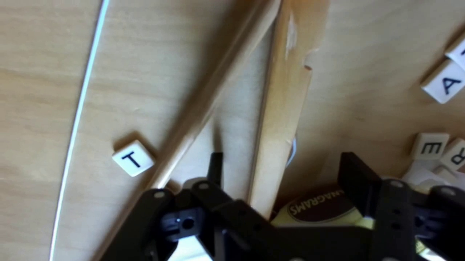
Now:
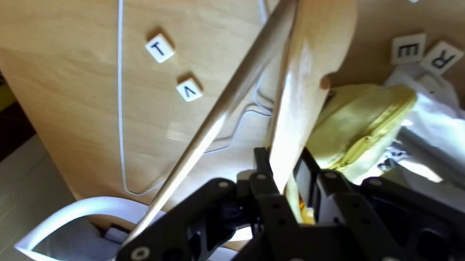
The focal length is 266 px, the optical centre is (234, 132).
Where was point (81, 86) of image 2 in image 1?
out of view
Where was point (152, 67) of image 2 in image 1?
[120, 183]
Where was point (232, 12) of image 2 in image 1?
[241, 114]
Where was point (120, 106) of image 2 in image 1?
[57, 234]
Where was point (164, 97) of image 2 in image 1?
hidden
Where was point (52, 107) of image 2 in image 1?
out of view
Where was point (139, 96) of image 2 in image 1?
[92, 219]
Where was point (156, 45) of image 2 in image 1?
[130, 155]
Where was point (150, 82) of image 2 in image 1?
[112, 199]
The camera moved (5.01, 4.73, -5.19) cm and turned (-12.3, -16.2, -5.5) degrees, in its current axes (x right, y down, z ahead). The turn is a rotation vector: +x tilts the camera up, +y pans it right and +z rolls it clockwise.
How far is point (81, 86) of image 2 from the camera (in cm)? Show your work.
Same point in image 1: out of view, so can't triangulate
Estimated depth ≈ 28.2 cm
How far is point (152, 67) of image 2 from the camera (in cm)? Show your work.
Same point in image 1: (120, 183)
Lens distortion: small
With the camera's turn undone = (120, 183) rotated by (12.3, 16.2, 5.5) degrees = (201, 117)
Shift in y = 117 - 67 = 50 px
Pixels from centre = 117 - 132 = -15 px
Depth = (focal length × move down - pixels from centre × move ahead) / shift = (266 × 4.73 - (-15) × (-5.19)) / 50 = (1258.18 - 77.85) / 50 = 1180.33 / 50 = 23.6 cm
